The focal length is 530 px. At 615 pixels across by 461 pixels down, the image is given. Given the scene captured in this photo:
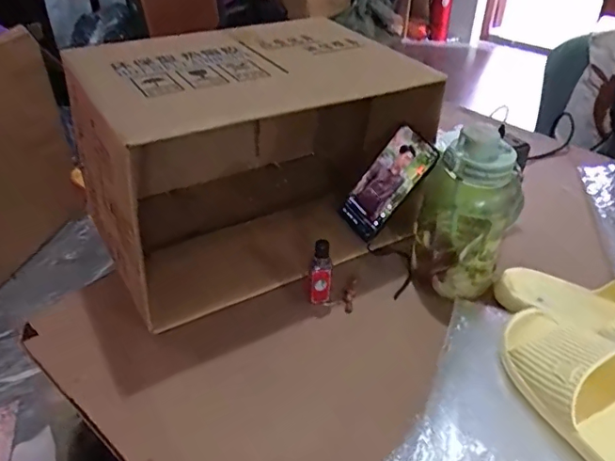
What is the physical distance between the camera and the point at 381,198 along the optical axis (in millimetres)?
725

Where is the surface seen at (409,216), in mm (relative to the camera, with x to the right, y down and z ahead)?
(139, -19, 717)

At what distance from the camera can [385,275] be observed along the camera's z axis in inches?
28.61

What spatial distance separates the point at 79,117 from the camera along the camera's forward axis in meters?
0.589

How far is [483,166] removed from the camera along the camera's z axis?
57.6 centimetres

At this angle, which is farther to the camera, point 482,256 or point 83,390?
point 482,256

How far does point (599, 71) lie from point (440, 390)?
1.133 m

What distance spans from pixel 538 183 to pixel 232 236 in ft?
1.655

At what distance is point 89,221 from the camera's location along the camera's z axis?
1.897m

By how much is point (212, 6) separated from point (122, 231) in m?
1.675

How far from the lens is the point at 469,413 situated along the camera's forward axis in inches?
20.62

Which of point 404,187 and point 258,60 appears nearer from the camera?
point 258,60

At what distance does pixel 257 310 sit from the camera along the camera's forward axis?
2.188 feet

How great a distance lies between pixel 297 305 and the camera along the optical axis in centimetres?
67.9

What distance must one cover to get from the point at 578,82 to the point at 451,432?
1163 millimetres

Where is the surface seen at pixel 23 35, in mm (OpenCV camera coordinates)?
(-661, -455, 1226)

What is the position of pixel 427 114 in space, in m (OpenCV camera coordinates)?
(0.153, -0.148, 0.672)

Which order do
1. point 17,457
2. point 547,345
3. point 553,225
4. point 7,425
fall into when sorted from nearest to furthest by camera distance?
point 547,345 → point 553,225 → point 17,457 → point 7,425

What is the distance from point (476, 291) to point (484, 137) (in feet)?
0.660

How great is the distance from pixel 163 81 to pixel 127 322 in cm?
27.3

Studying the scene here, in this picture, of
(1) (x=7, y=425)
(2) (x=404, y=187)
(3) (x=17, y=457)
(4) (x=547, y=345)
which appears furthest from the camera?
(1) (x=7, y=425)

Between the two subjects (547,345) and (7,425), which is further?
(7,425)

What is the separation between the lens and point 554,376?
0.519 meters
